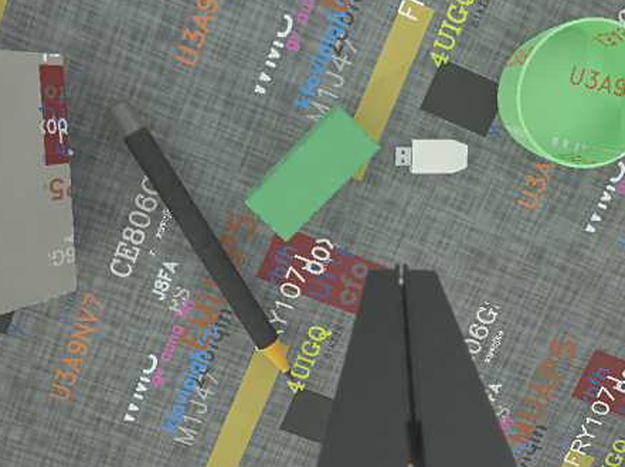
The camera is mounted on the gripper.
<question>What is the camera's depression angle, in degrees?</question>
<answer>76</answer>
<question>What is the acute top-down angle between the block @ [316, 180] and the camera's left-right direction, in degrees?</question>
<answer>45</answer>
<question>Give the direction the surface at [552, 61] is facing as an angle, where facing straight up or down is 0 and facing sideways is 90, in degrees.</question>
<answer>0</answer>
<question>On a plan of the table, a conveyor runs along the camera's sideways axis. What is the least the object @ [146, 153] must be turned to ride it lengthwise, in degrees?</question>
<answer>60</answer>
